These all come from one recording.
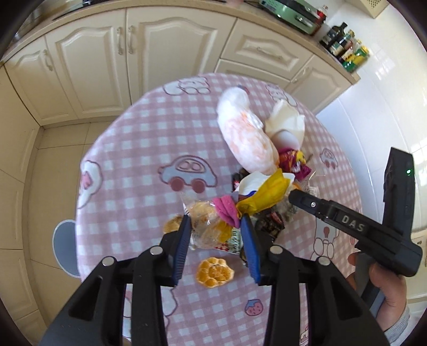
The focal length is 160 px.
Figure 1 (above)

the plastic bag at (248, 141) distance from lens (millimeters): 164
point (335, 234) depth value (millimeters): 242
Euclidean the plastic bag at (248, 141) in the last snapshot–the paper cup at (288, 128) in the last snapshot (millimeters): 92
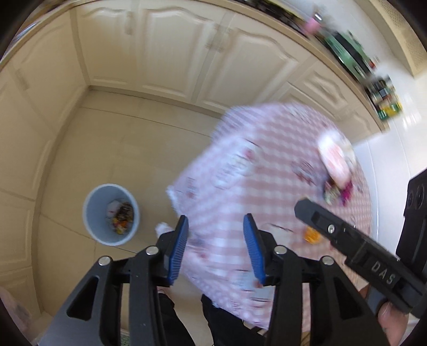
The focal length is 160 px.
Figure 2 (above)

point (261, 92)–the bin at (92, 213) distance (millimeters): 1026
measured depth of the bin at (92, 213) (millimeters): 547
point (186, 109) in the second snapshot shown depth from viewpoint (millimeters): 1051
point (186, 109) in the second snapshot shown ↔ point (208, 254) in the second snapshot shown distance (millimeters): 1028
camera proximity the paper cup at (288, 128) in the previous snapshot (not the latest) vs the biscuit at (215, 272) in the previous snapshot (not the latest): biscuit
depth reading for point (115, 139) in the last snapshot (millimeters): 849
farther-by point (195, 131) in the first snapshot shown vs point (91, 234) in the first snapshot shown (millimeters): 79
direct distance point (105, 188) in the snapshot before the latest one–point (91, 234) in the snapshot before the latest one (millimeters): 57
